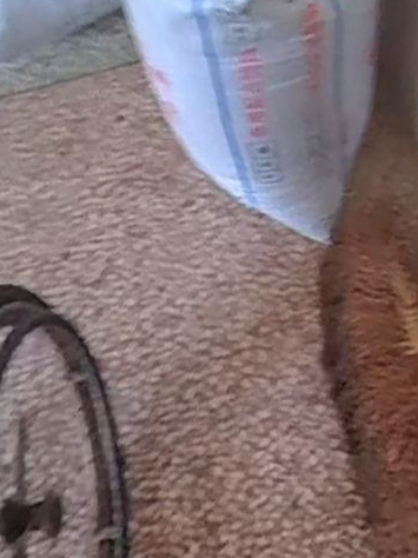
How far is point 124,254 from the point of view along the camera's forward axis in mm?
1356

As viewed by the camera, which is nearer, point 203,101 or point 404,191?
point 203,101

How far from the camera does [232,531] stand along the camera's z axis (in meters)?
1.166

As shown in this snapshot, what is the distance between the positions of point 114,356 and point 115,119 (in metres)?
0.492

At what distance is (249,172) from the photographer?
119.3 centimetres

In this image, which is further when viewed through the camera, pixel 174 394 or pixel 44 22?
pixel 44 22

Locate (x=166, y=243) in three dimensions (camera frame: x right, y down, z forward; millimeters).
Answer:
(-77, -67, 1352)

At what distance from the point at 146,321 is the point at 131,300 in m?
0.048

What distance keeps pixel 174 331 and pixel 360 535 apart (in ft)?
1.435

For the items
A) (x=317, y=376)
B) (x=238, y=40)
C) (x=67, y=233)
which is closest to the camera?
(x=238, y=40)

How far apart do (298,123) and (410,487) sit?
0.547 m

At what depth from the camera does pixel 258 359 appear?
4.132 feet

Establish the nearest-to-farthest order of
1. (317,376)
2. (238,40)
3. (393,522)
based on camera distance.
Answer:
(238,40) → (393,522) → (317,376)

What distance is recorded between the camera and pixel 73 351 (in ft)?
3.632

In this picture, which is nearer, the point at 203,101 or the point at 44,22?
the point at 203,101

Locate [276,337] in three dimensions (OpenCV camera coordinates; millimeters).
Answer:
(115, 98, 1267)

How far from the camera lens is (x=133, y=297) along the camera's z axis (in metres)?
1.318

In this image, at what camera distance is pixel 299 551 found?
114.1cm

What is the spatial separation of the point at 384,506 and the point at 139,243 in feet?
2.036

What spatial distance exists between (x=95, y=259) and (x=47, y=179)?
21.6 centimetres

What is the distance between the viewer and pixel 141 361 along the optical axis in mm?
1278

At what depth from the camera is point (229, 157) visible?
1.170 metres

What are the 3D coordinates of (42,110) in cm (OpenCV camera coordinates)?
(-33.2, -33.9, 146.7)
